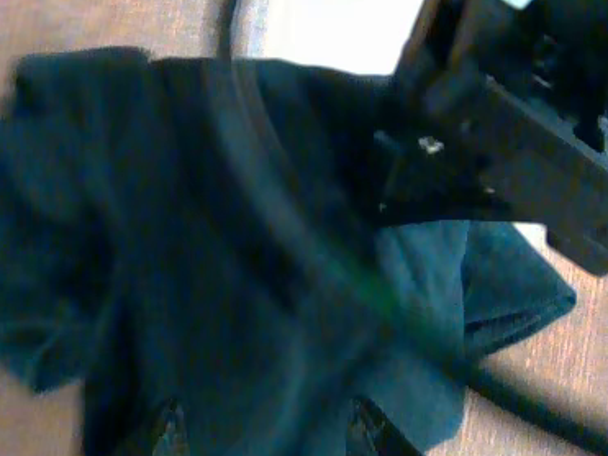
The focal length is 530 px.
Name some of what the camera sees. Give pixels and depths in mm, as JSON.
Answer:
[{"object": "T-shirt", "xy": [220, 284], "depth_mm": 196}]

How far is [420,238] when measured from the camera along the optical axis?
0.677 ft

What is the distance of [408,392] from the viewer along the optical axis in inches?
8.20

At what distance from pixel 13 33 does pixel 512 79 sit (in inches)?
7.46

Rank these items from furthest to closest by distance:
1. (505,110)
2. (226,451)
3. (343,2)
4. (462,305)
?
(343,2) → (462,305) → (226,451) → (505,110)

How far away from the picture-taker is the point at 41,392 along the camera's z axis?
196mm

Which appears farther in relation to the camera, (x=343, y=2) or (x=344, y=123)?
(x=343, y=2)

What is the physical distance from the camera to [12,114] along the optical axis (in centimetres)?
19.3

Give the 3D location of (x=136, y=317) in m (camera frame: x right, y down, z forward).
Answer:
(-0.062, 0.033, 0.192)

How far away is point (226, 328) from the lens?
7.61 inches

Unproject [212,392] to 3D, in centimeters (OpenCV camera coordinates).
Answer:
(-3.3, 5.9, 19.0)

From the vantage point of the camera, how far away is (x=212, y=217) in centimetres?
20.1

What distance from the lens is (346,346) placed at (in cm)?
20.0

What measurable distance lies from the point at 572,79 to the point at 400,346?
0.397 feet

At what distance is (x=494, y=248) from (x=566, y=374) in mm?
88

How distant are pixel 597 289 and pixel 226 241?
7.35 inches

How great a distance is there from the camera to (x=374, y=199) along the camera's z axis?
0.193 meters

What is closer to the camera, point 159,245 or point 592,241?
point 592,241
